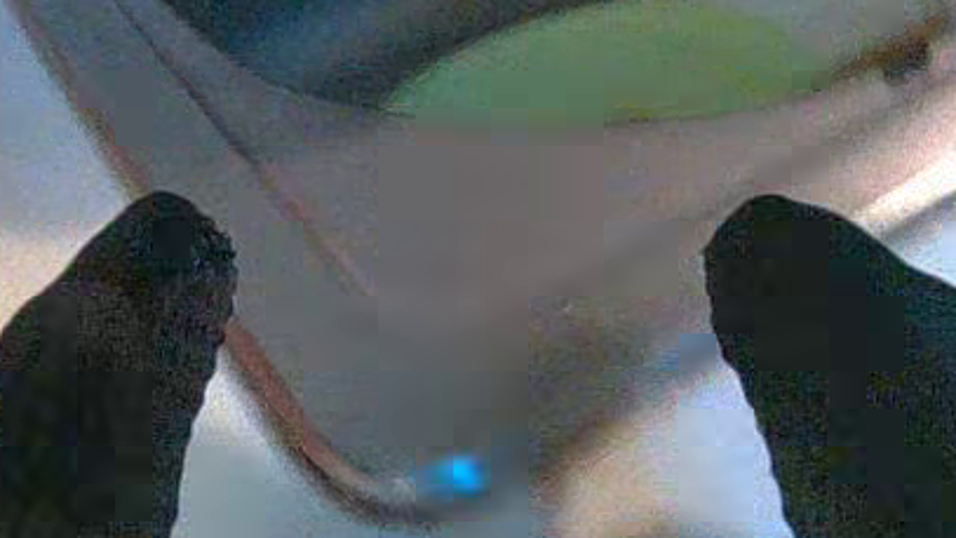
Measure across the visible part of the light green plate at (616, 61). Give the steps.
Actual size ~ 20.4 cm
Endpoints: (402, 85), (790, 43)
Size in pixels = sqrt((790 - 402)**2 + (85 - 43)**2) = 390 px
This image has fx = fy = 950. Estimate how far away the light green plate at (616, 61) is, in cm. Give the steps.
Distance = focal length * actual size / size in pixels = 950 * 20.4 / 390 = 49.7 cm
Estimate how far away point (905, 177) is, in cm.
16.4
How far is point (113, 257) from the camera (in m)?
0.09
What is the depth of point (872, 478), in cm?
7.0
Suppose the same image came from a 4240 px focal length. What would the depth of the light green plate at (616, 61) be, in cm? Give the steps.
Distance = focal length * actual size / size in pixels = 4240 * 20.4 / 390 = 221.8 cm
